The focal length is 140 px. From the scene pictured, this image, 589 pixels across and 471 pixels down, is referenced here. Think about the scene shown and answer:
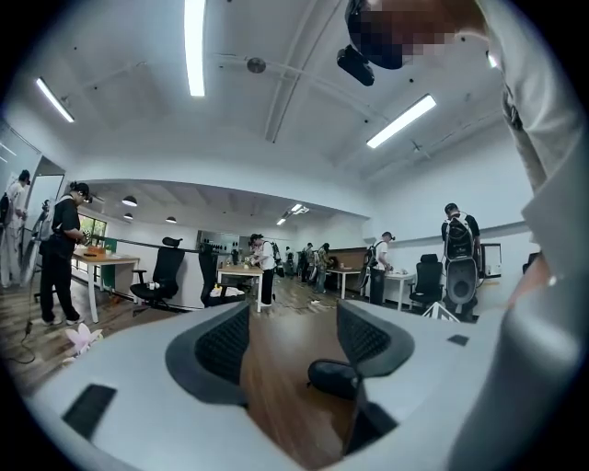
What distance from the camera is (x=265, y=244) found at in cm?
279.1

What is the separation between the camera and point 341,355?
32.2cm

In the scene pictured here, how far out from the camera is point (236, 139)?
2348 mm

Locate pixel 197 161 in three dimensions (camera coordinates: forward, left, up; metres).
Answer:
(2.077, 1.742, 1.354)

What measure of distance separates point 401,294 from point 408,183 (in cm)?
231.2

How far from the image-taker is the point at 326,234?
5.547m

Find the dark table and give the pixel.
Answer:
(277, 392)

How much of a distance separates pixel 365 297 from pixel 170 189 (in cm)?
722.3

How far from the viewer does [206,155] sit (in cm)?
214.0

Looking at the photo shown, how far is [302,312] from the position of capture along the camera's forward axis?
242.8 cm

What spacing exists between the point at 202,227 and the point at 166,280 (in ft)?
13.632

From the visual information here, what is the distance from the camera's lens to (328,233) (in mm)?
5446

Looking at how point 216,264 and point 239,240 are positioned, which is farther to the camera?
point 239,240

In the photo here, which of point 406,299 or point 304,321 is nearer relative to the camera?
point 304,321

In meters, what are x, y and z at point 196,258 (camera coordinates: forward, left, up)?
(1.861, 1.465, -0.361)

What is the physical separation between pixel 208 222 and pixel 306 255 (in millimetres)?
4170

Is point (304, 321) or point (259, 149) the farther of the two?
point (259, 149)

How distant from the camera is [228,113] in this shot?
2.019 meters
